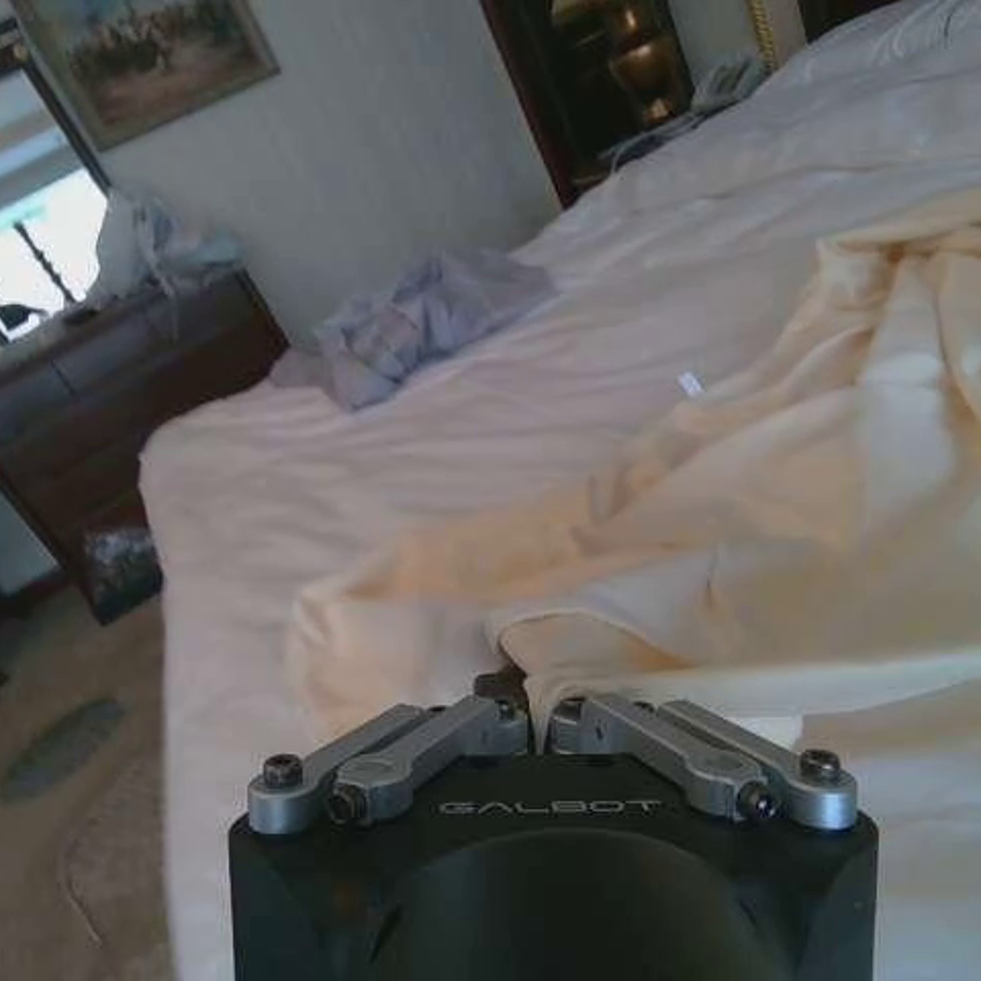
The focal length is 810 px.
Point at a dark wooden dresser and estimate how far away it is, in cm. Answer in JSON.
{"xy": [58, 424], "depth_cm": 283.6}
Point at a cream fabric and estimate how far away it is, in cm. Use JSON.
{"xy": [879, 520], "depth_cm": 42.6}
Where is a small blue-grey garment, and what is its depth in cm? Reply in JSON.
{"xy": [458, 297], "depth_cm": 125.3}
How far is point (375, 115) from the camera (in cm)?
350.0
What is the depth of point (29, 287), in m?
3.09
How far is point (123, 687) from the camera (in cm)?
225.9
